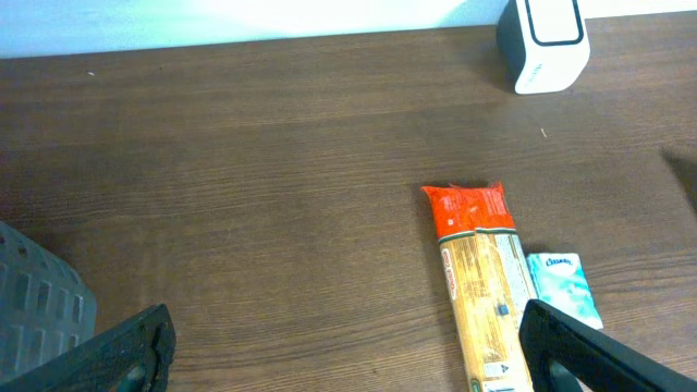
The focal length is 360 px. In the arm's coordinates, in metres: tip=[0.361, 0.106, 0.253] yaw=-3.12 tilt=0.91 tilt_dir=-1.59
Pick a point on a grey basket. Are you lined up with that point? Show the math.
Grey basket: pixel (47, 299)
Going straight down, the gripper lands at: (334, 356)
Gap right in the picture ≈ -0.213 m
Gap up in the picture ≈ 0.034 m
Picture right, in the arm's axes = (cos(yaw), sin(yaw)) = (cos(-3.12), sin(-3.12)) = (-1.000, -0.022)
Picture up, in the arm's axes = (-sin(yaw), cos(yaw)) = (0.022, -1.000)
Move = gap right * picture right + gap up * picture up = -0.213 * (-1.000, -0.022) + 0.034 * (0.022, -1.000) = (0.214, -0.029) m
Target = tip + move = (0.361, 0.106) + (0.214, -0.029) = (0.575, 0.077) m
Length of the move = sqrt(0.214^2 + (-0.029)^2) = 0.216 m
Lined up (within 0.02 m)? 0.216 >= 0.02, so no
